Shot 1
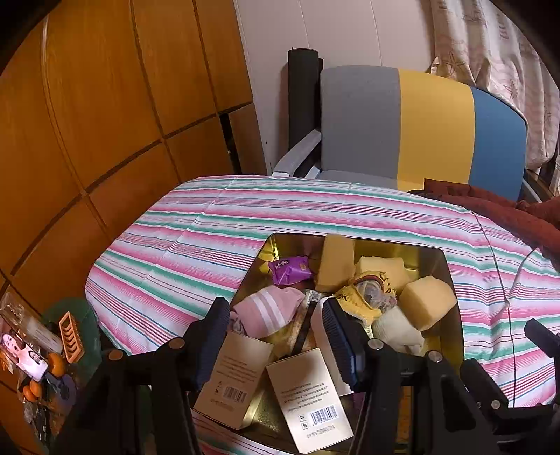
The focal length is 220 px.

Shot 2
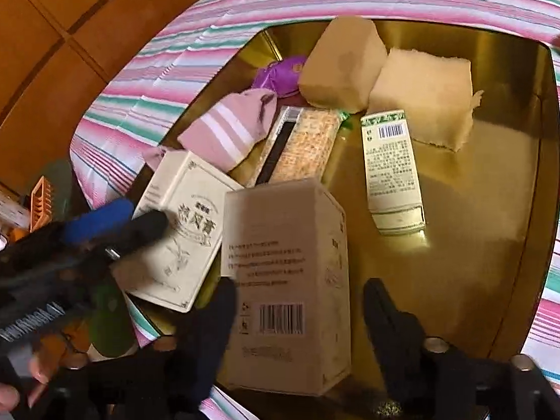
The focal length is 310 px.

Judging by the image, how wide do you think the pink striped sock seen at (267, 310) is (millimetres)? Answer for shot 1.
A grasp on the pink striped sock seen at (267, 310) requires a jaw opening of about 53 mm.
